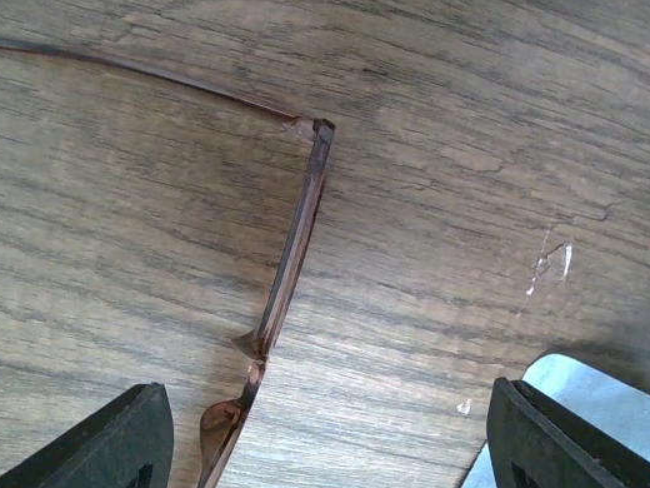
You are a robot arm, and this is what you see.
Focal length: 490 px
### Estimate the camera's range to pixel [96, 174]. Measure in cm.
14.4

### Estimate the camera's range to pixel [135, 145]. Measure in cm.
14.5

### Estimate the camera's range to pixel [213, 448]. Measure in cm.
15.2

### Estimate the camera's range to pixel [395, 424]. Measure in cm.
17.0

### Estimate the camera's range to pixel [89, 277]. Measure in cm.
14.7

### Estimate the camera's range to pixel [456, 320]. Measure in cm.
16.9

